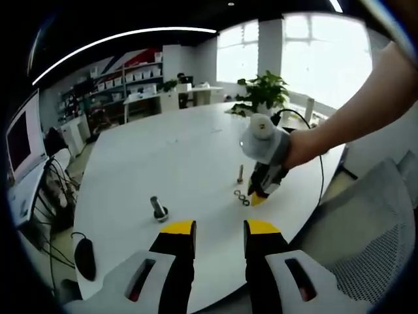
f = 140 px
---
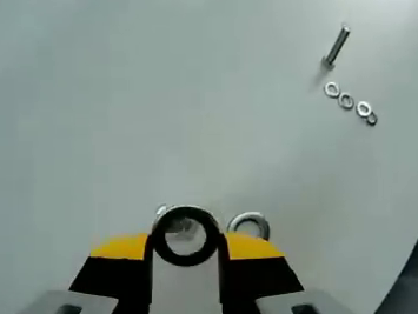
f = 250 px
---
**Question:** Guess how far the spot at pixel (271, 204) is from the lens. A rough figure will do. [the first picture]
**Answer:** Depth: 33 cm.

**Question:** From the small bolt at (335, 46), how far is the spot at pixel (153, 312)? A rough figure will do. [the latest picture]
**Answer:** 31 cm

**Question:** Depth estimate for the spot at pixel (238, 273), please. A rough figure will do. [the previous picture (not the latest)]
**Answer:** Approximately 19 cm.

